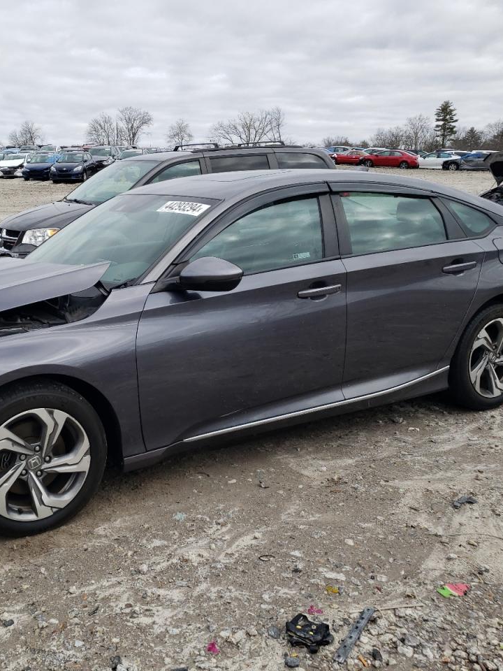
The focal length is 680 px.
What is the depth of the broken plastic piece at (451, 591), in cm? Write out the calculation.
Edges: (436, 591), (468, 589)
Physical size ≈ 13.5 cm
Apparent size = sqrt((468 - 436)^2 + (591 - 589)^2) = 32 px
Depth = focal length * physical size / apparent size = 680 * 13.5 / 32 = 286.9 cm
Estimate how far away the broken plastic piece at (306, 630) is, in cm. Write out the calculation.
Edges: (285, 624), (330, 643)
Physical size ≈ 18.8 cm
Apparent size = sqrt((330 - 285)^2 + (643 - 624)^2) = 49 px
Depth = focal length * physical size / apparent size = 680 * 18.8 / 49 = 260.9 cm
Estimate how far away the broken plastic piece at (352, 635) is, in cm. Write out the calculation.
Edges: (370, 607), (337, 662)
Physical size ≈ 24.6 cm
Apparent size = sqrt((370 - 337)^2 + (662 - 607)^2) = 64 px
Depth = focal length * physical size / apparent size = 680 * 24.6 / 64 = 261.4 cm
